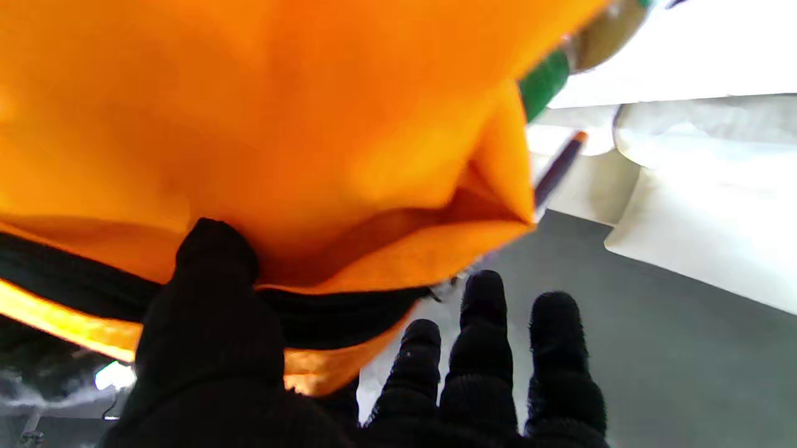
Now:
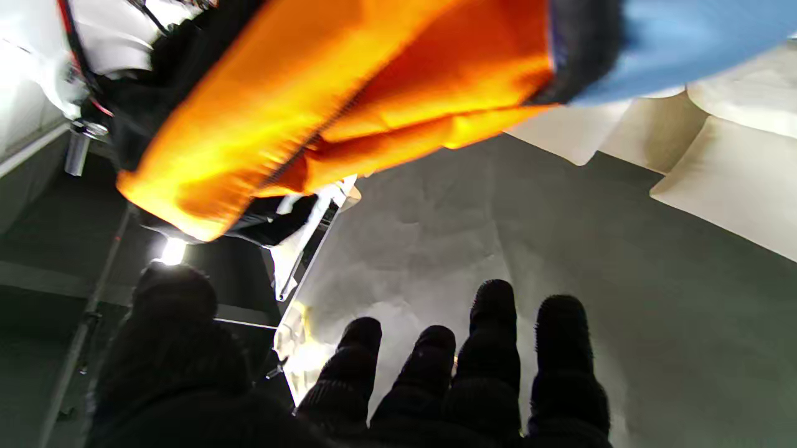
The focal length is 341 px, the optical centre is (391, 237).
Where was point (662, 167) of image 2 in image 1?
[610, 219]
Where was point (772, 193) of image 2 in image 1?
[718, 236]
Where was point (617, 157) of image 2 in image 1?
[566, 213]
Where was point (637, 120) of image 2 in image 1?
[578, 176]
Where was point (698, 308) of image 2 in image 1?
[679, 363]
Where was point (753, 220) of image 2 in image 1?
[708, 264]
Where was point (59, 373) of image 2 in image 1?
out of view
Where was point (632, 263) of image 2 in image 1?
[603, 320]
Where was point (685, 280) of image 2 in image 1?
[658, 333]
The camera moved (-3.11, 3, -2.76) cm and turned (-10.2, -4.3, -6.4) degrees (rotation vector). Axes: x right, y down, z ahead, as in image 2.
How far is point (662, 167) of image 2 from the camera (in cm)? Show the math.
Same point in image 1: (610, 219)
Lens distortion: small
Corrected for the turn = (610, 219) rotated by (10.2, 4.3, 6.4) degrees = (657, 183)
Parallax in y = 183 − 167 = 16 px
Pixels from centre = 183 − 237 = -54 px
Depth = (focal length × move down − pixels from centre × move ahead) / parallax = (341 × 3 − (-54) × (-2.76)) / 16 = (1023 − 149.04) / 16 = 873.96 / 16 = 54.6 cm
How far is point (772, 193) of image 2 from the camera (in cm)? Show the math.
Same point in image 1: (718, 236)
Lens distortion: too large to triangulate
Depth by eye ≈ 44.5 cm
